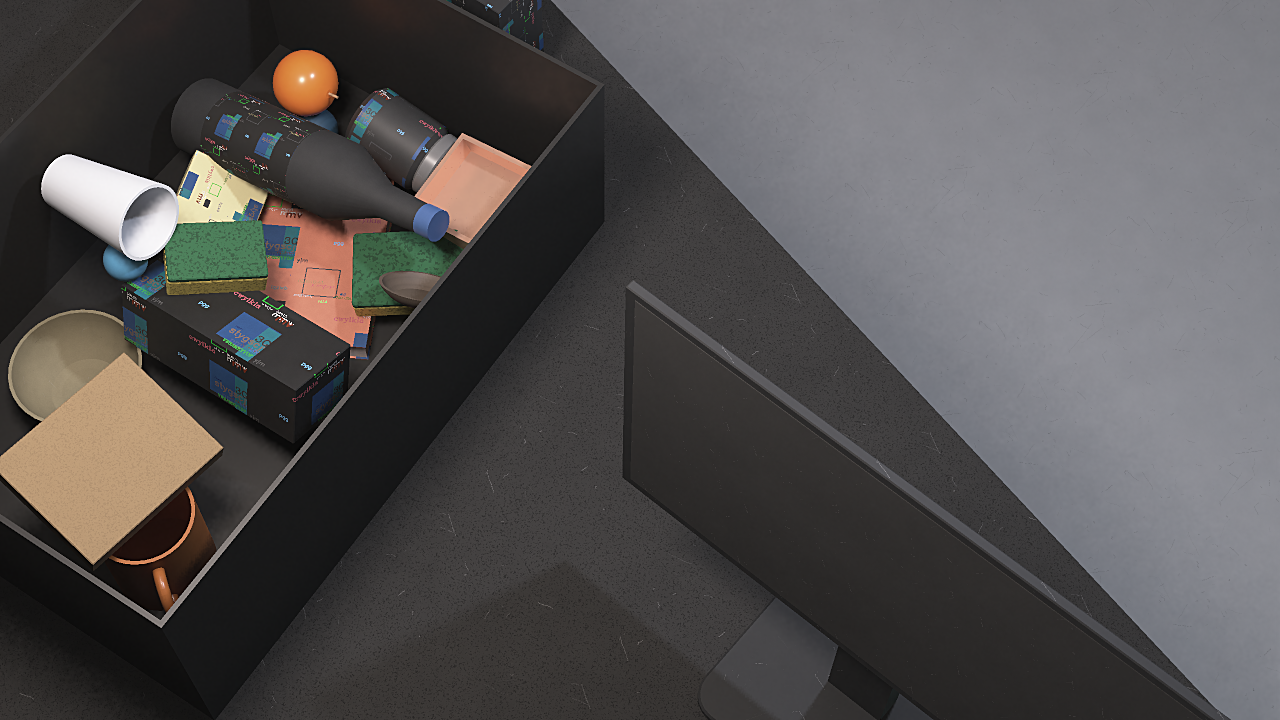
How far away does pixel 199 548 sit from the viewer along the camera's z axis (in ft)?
5.274

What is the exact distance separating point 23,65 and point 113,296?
302 mm

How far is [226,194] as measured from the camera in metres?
1.781

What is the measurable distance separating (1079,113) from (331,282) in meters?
1.634

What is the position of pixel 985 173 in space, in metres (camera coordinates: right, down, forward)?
(0.542, -0.293, 2.981)

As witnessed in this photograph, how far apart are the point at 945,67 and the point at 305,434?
1659mm

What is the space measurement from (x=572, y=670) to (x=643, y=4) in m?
1.728

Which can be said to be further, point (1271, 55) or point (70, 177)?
point (1271, 55)

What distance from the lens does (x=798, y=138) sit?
300.8 centimetres

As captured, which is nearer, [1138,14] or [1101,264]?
[1101,264]

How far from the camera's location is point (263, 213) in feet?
5.967

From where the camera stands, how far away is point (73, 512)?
60.59 inches

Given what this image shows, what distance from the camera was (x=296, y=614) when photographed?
1.649 m

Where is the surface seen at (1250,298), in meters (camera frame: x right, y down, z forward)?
(0.926, -0.093, 2.879)

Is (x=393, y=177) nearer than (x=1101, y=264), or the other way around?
(x=393, y=177)

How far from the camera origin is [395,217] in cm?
169.8

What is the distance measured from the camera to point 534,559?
5.513ft
